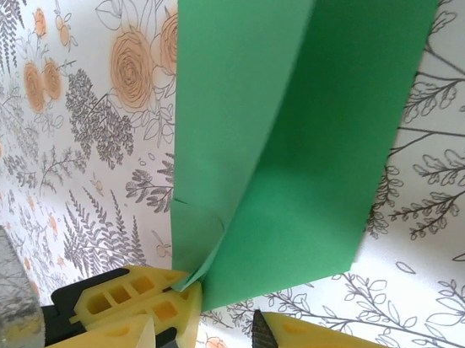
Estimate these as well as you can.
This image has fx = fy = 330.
Need depth of the green sheet at (x=294, y=86) from the camera.
Answer: 11.3cm
Which way, up or down in the wrist camera picture, should the jaws move so they point straight at the green sheet at (x=294, y=86)?
Answer: up
Align with the green sheet at (x=294, y=86): left or right?
Answer: right
